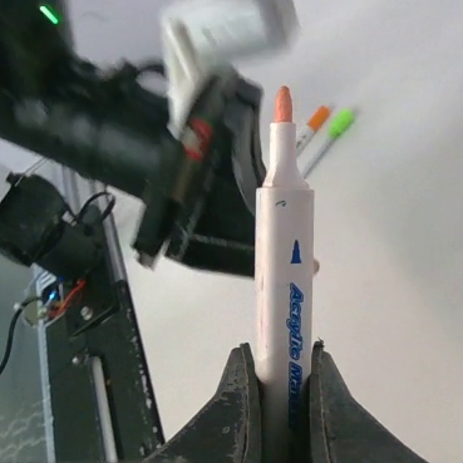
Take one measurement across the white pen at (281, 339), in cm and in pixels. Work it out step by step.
Physical size ≈ 1.1 cm
Edges: (257, 339), (311, 339)
Size in the image = 311 − 257 = 54 px
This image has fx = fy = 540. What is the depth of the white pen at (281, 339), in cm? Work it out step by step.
Distance from the camera = focal length × physical size / size in the image = 540 × 1.1 / 54 = 11.0 cm
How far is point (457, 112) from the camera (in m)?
0.52
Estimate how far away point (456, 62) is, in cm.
55.2
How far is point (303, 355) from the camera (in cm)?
11.5
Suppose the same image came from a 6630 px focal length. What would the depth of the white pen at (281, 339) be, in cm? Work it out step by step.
Distance from the camera = focal length × physical size / size in the image = 6630 × 1.1 / 54 = 135.1 cm
